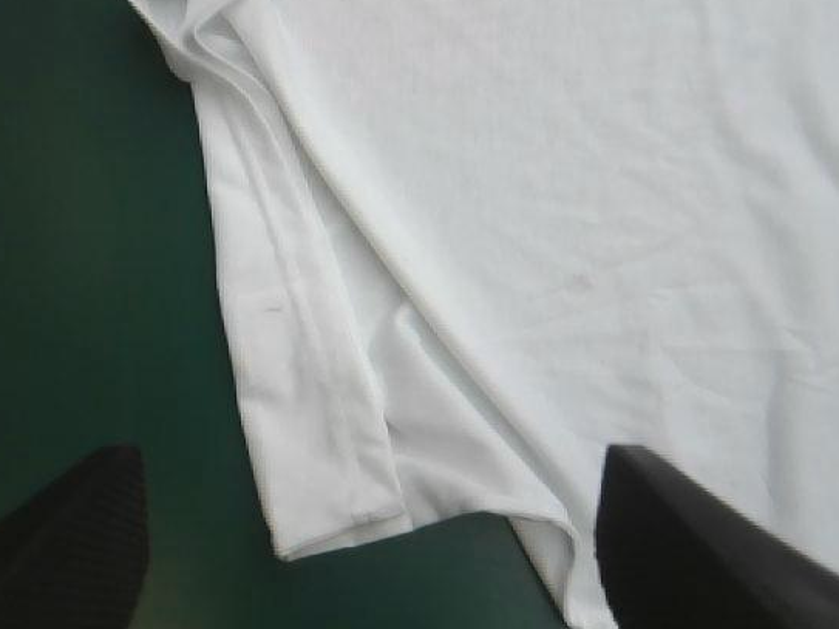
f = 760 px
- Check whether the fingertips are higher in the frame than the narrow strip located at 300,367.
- no
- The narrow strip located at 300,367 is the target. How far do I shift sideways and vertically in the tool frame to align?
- left: 0.032 m, then down: 0.088 m
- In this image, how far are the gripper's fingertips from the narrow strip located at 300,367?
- approximately 0.246 m
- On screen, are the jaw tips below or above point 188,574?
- above
